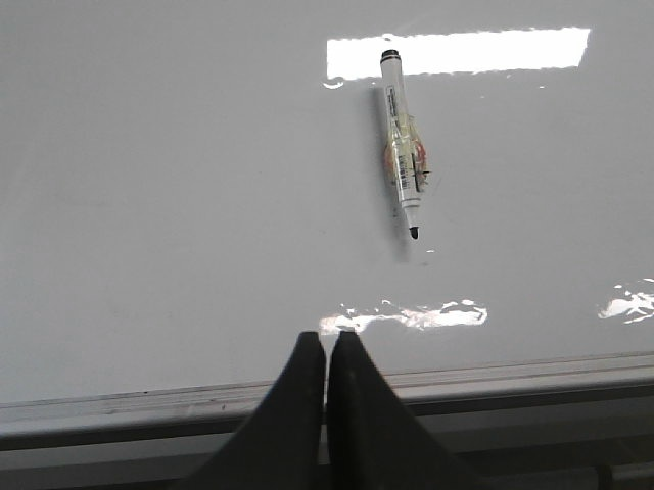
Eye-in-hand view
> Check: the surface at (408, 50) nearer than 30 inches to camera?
yes
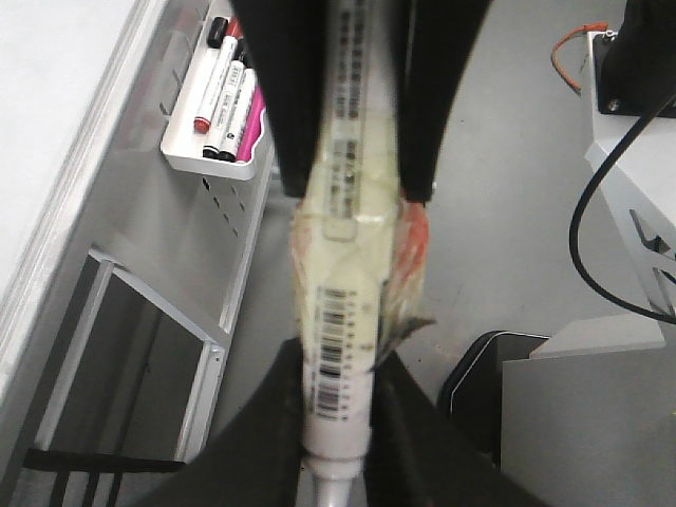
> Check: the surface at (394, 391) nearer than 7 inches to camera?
yes
